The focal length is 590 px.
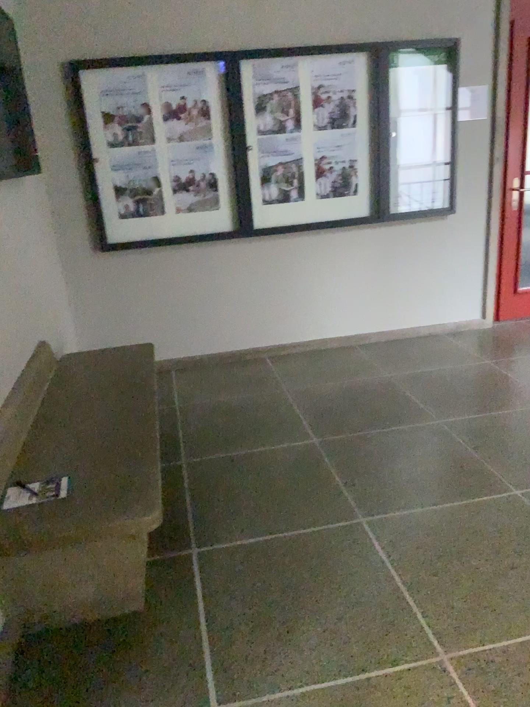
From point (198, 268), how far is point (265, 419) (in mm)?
1278

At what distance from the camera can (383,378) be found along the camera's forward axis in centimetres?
374

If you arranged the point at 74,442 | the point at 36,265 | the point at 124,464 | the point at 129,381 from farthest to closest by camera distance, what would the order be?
the point at 36,265 → the point at 129,381 → the point at 74,442 → the point at 124,464

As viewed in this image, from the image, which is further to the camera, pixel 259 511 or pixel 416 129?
pixel 416 129

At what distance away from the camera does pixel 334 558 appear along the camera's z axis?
2.16m

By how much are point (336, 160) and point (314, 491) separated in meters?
2.37

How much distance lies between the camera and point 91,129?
11.9 feet

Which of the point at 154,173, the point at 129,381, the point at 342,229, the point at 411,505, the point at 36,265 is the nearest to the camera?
the point at 411,505

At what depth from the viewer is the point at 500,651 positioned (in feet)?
5.64

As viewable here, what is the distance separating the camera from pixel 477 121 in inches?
161

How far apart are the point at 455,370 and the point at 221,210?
6.07 ft

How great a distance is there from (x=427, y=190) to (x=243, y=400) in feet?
6.57

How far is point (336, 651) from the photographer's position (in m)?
1.76

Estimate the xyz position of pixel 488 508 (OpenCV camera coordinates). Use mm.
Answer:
(908, 656, 2379)

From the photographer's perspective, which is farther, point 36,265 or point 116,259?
point 116,259

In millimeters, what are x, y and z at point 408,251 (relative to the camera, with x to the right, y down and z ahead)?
(1054, -687, 4289)

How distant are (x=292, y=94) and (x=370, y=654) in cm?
326

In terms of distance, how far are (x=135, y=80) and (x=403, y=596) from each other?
3.19 meters

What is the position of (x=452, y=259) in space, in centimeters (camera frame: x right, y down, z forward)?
(140, -64, 436)

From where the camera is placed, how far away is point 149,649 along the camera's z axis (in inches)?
71.7

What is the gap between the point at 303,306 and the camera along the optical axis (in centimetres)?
426

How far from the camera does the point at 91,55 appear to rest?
351 centimetres

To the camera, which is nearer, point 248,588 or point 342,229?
point 248,588
